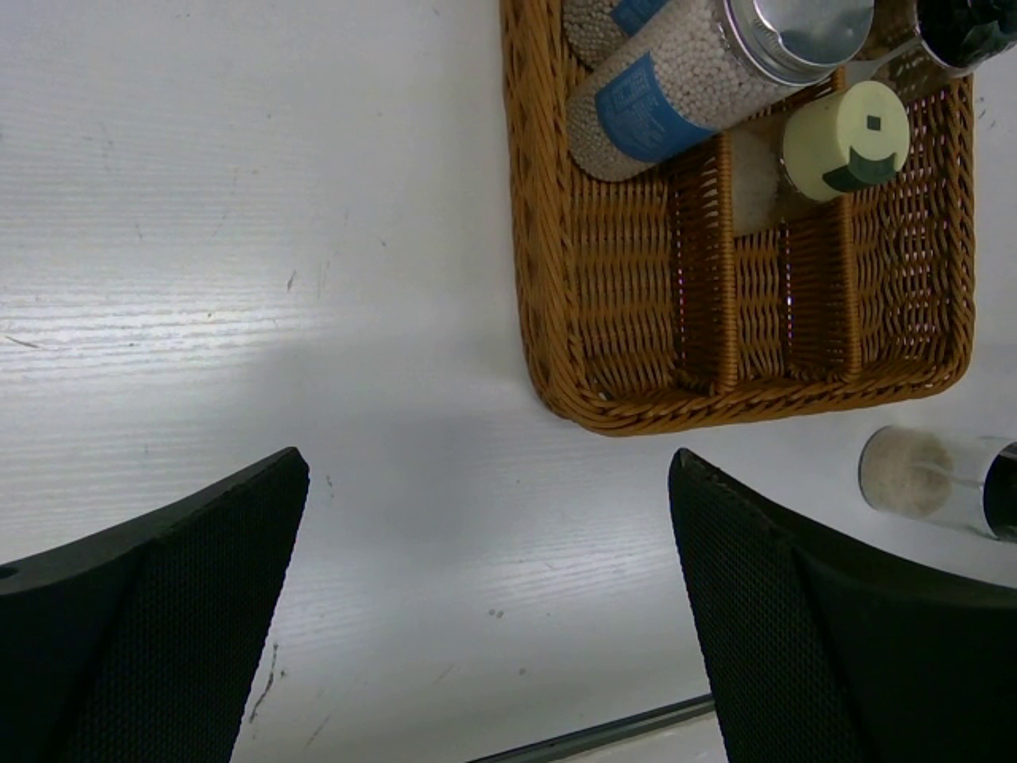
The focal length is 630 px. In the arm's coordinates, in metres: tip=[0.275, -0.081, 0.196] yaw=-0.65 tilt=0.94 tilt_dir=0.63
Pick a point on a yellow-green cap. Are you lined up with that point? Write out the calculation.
Yellow-green cap: pixel (849, 139)
Where the gripper would land if lowered straight down: (366, 418)
Gap right in the picture ≈ 0.195 m
Gap up in the picture ≈ 0.130 m
Picture right, in the arm's axes = (cos(yaw), sin(yaw)) = (cos(-0.65), sin(-0.65)) = (0.796, -0.605)
Picture up, in the arm's axes = (-sin(yaw), cos(yaw)) = (0.605, 0.796)
Move = gap right * picture right + gap up * picture up = 0.195 * (0.796, -0.605) + 0.130 * (0.605, 0.796) = (0.234, -0.014) m
Target = tip + move = (0.275, -0.081) + (0.234, -0.014) = (0.509, -0.095) m
Length of the move = sqrt(0.234^2 + (-0.014)^2) = 0.234 m
Lined up (within 0.02 m)? 0.234 >= 0.02, so no
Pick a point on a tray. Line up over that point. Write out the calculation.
Tray: pixel (669, 325)
Where the gripper would land if lowered straight down: (366, 418)
Gap right in the picture ≈ 0.177 m
Gap up in the picture ≈ 0.054 m
Picture right, in the arm's axes = (cos(yaw), sin(yaw)) = (cos(-0.65), sin(-0.65)) = (0.796, -0.605)
Picture up, in the arm's axes = (-sin(yaw), cos(yaw)) = (0.605, 0.796)
Move = gap right * picture right + gap up * picture up = 0.177 * (0.796, -0.605) + 0.054 * (0.605, 0.796) = (0.174, -0.064) m
Target = tip + move = (0.275, -0.081) + (0.174, -0.064) = (0.449, -0.145) m
Length of the move = sqrt(0.174^2 + (-0.064)^2) = 0.185 m
Lined up to begin with (within 0.02 m)? 0.185 >= 0.02, so no
